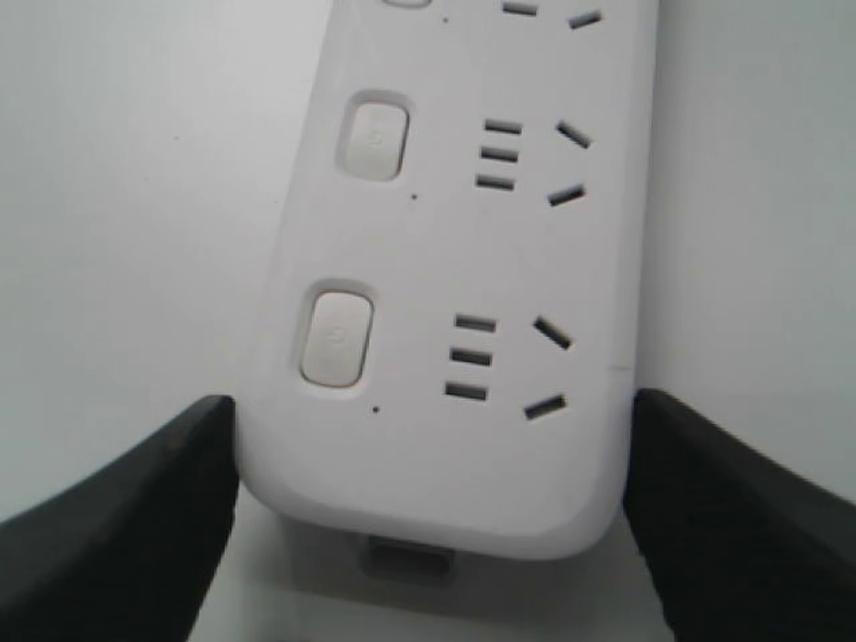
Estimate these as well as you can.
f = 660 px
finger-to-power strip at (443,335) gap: 2.4 cm
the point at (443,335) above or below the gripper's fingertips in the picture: above
